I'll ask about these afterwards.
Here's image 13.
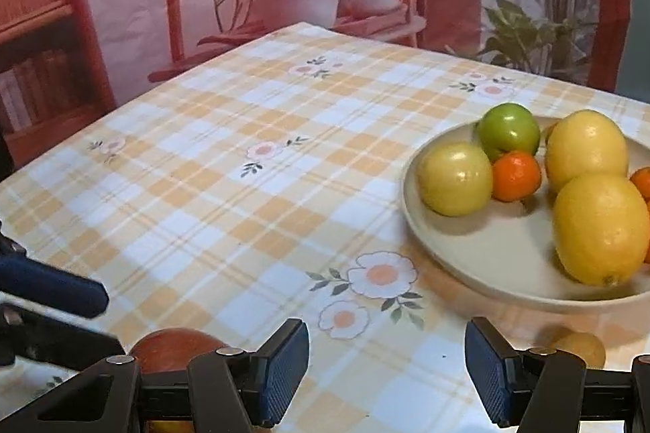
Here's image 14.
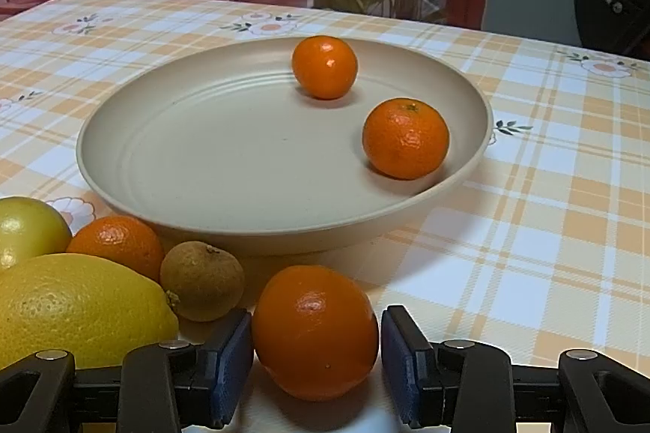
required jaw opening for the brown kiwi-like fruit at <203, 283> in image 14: 3 cm
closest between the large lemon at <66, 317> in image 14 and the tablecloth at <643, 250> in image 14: the large lemon
